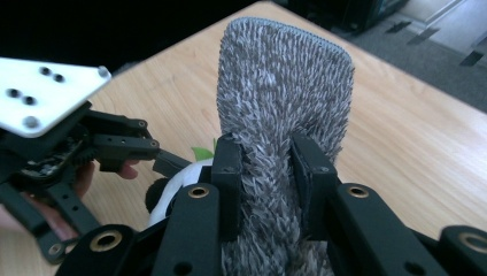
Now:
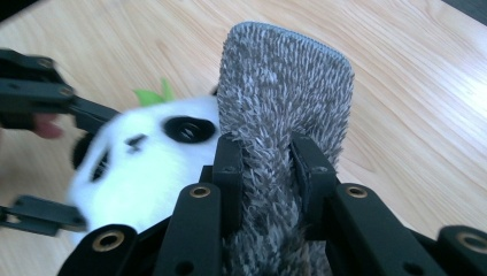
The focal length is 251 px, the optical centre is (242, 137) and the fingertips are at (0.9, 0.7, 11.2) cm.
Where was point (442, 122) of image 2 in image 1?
[437, 175]
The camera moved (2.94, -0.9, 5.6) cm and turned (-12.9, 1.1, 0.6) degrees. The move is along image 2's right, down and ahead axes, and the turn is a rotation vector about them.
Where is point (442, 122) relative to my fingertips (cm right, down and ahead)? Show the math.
Same point in image 1: (437, 175)
Lens distortion: small
Corrected for the turn = (437, 175) rotated by (12.9, -1.1, -0.6) degrees = (428, 116)
Shift in x = 428 - 442 = -14 px
Pixels from centre = 428 - 242 = 186 px
Depth = (focal length * move right - pixels from centre * move ahead) / shift = (251 * 2.94 - 186 * 5.6) / (-14) = (737.94 - 1041.6) / (-14) = -303.66 / (-14) = 21.7 cm
Right of the camera: about 17.5 cm
Down from the camera: about -1.3 cm
From the fingertips = (right, down, depth) - fingertips = (17.5, -1.3, 21.7) - (0.9, 0.7, 11.2) = (16.6, -2.0, 10.5) cm
Would closing now pinch that exact spot? no
